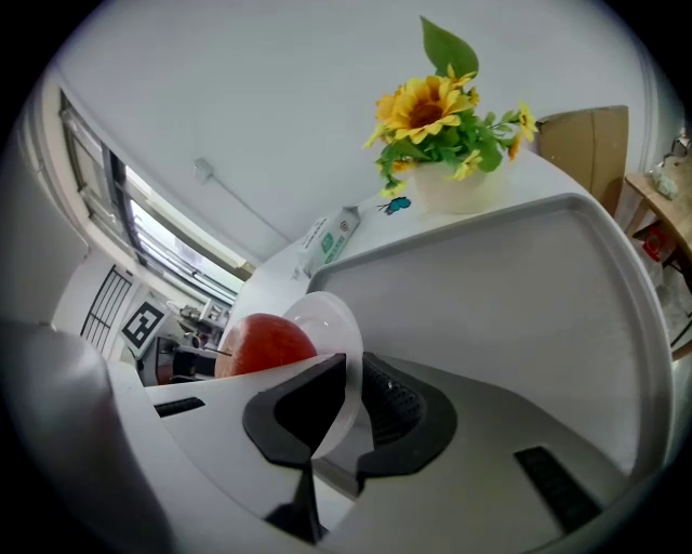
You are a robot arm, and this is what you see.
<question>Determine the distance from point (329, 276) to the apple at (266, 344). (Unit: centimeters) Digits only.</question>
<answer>17.9</answer>
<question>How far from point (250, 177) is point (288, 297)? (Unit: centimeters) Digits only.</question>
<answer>50.3</answer>
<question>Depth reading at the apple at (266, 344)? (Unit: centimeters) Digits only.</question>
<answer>10.7</answer>
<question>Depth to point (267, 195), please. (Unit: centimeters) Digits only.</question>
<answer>57.2</answer>
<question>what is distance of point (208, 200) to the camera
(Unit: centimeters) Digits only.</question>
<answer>59.1</answer>
